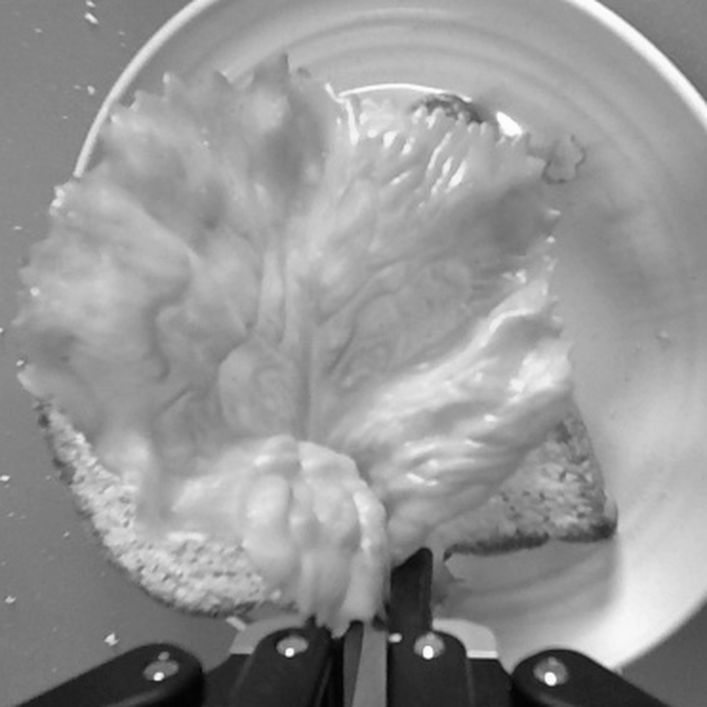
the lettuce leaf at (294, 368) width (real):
4 inches.
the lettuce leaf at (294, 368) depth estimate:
6 inches.
